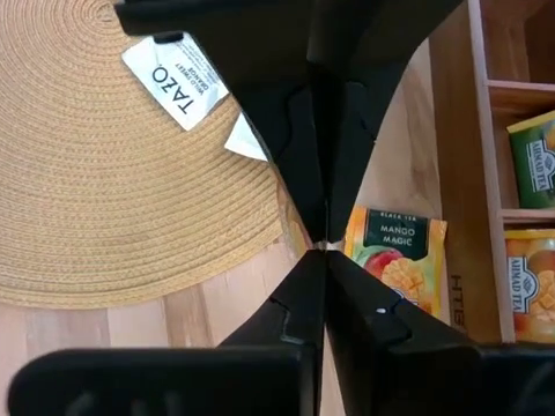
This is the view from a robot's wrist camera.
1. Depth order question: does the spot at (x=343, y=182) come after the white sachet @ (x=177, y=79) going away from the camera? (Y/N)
N
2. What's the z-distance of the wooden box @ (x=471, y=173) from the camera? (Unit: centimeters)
21.9 cm
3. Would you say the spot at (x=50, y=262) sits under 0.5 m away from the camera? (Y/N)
Y
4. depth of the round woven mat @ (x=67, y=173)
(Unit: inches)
9.0 in
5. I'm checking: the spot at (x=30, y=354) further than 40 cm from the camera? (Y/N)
N
